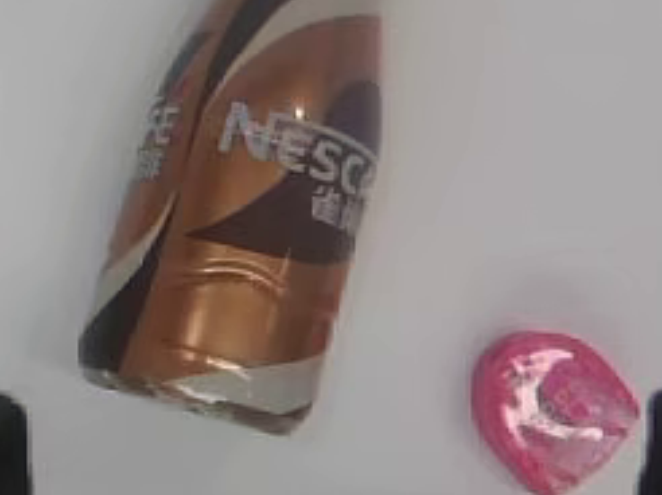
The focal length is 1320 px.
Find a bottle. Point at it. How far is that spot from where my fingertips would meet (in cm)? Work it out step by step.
Where the fingertips would meet: pixel (339, 486), depth ≈ 12.0 cm
Bottle: pixel (254, 168), depth ≈ 29.8 cm
Forward = object depth - fingertip depth = 29.8 - 12.0 = 17.8 cm
Right of the fingertips ≈ -1.6 cm
Down from the fingertips ≈ -2.5 cm
Straight-line distance = √(forward² + right² + down²) = √(17.8² + (-1.6)² + (-2.5)²) = 18.0 cm
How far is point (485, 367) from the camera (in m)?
0.35
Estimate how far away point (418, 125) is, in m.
0.36
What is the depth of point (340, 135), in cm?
30.7
